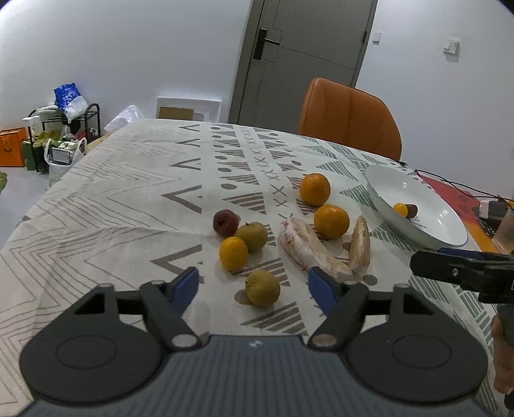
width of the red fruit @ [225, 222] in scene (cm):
2.4
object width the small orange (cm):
2.4
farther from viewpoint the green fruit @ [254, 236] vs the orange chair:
orange chair
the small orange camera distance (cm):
18.6
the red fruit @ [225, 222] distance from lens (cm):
21.3
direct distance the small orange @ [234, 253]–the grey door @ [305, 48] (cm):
168.5
